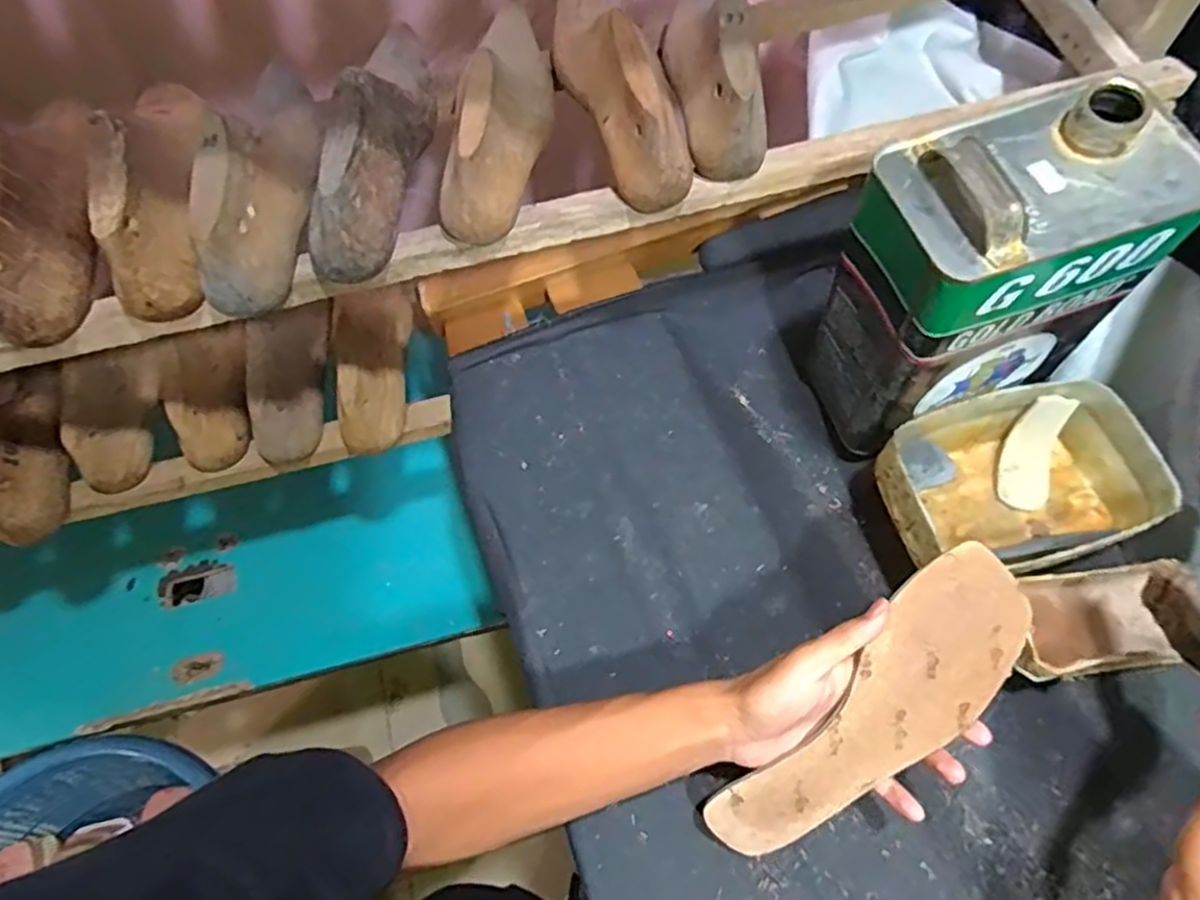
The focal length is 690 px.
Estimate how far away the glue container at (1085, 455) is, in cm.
52.2
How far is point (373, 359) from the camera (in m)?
0.620
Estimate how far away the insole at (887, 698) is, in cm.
42.2
